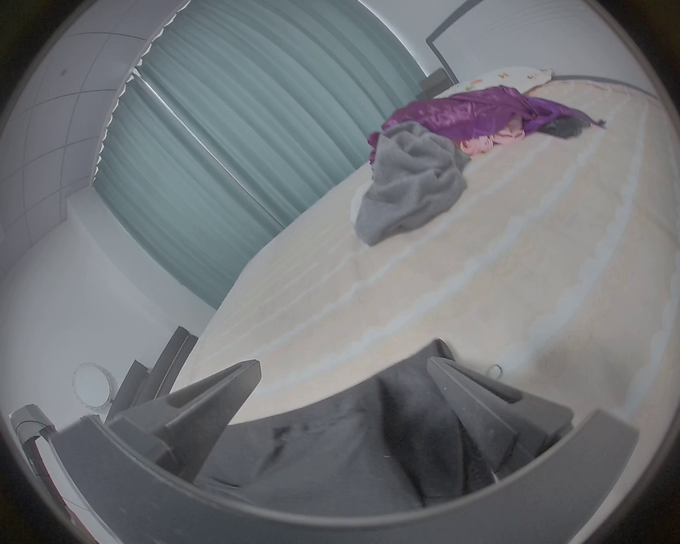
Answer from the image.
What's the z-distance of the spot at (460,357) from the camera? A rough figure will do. 10cm
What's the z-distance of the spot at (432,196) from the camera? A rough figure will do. 20cm
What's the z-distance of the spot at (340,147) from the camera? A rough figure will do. 120cm
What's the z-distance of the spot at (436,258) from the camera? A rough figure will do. 18cm
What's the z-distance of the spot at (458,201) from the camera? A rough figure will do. 21cm
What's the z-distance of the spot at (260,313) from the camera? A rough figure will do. 41cm
